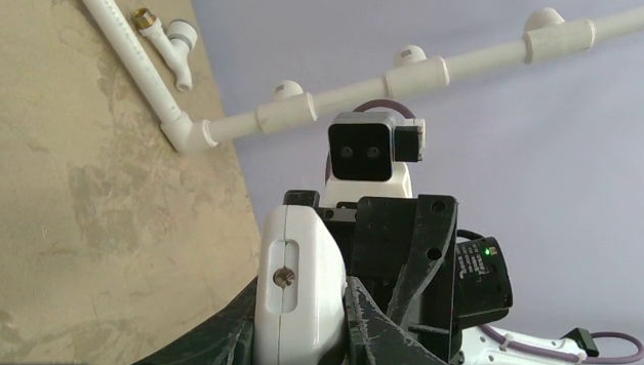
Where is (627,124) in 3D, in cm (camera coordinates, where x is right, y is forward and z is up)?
(49.3, 69.9, 9.4)

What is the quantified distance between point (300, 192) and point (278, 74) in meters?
0.527

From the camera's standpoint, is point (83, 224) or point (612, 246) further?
point (612, 246)

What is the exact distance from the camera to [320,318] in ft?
0.338

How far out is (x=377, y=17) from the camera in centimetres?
74.2

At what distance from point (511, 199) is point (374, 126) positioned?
0.543 meters

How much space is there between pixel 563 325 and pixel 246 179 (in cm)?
62.0

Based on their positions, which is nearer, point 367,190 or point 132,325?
point 367,190

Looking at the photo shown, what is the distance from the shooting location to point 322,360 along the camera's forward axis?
0.102 m

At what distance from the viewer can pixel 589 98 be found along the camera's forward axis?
2.307 ft

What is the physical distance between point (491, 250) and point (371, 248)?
0.111 m

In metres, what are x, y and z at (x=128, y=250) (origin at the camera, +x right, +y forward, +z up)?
(-0.176, 0.402, -0.063)

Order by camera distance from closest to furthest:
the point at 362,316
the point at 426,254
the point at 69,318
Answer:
the point at 362,316
the point at 426,254
the point at 69,318

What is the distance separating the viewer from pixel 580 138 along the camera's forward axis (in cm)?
71.1

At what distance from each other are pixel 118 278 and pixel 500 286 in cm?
31.3

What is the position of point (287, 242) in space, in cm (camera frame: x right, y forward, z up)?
(-0.9, 11.4, -1.6)

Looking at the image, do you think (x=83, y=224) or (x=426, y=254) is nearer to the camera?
(x=426, y=254)

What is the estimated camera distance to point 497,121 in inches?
28.61

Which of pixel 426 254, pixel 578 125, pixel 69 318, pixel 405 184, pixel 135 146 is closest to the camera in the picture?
pixel 426 254

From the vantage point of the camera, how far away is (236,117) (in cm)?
51.9

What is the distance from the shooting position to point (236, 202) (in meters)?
0.679

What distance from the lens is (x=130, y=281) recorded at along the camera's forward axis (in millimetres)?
392

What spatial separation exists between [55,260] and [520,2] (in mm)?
728
